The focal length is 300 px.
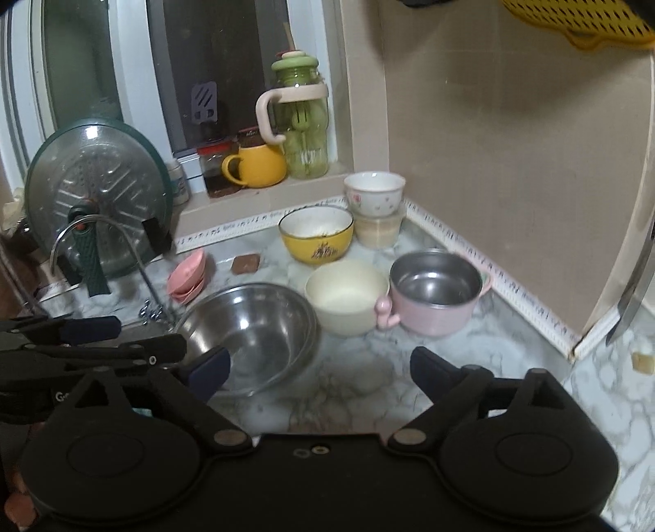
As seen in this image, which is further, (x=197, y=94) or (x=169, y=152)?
(x=169, y=152)

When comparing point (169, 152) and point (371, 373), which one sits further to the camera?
point (169, 152)

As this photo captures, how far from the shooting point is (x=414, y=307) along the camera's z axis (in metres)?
0.35

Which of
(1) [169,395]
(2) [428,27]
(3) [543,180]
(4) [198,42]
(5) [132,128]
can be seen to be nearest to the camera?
(1) [169,395]

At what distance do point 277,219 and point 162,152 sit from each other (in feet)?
0.92

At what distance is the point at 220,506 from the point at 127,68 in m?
0.69

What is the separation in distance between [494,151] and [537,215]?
0.10 m

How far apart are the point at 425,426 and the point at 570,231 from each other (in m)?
0.32

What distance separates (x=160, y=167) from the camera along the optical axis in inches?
16.90

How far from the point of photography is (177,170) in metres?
0.52

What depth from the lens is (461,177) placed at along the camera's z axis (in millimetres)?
401

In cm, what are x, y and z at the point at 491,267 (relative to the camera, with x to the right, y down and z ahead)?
(24.4, -1.5, 39.1)

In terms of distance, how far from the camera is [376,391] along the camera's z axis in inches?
13.11

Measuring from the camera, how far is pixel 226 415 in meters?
0.32

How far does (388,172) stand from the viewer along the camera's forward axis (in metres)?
0.56

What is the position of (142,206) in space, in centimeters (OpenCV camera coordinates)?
(-31.9, -12.7, 46.4)

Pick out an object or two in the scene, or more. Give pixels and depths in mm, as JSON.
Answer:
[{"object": "marble-pattern desk", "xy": [369, 381], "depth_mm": 347}]

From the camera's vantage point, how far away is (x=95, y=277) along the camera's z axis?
406 millimetres
